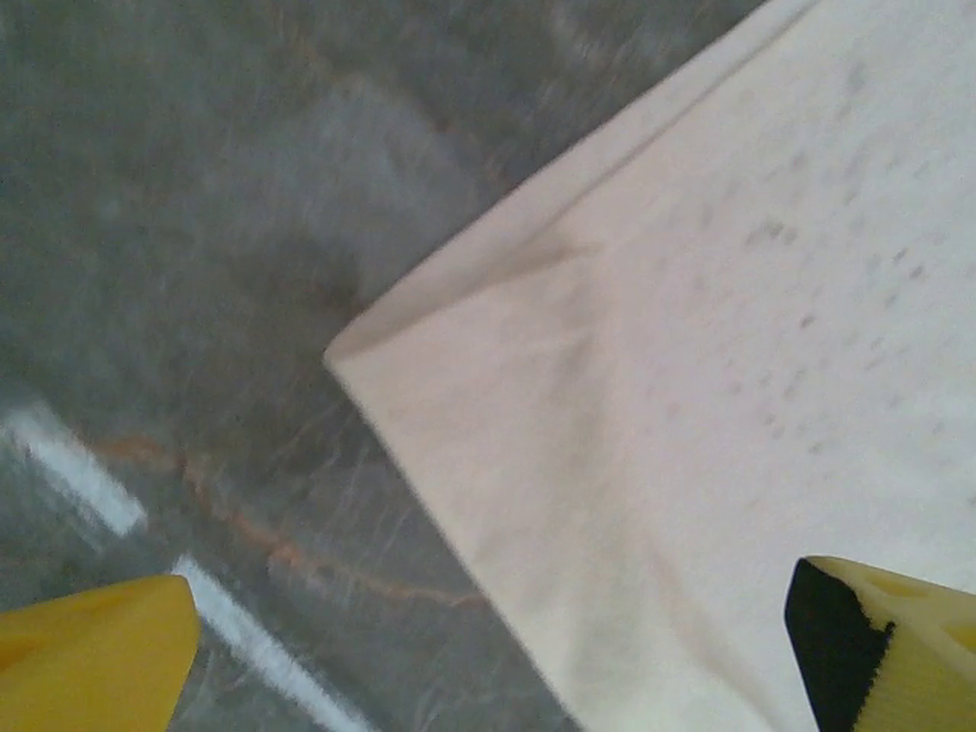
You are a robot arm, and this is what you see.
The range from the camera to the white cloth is twenty centimetres.
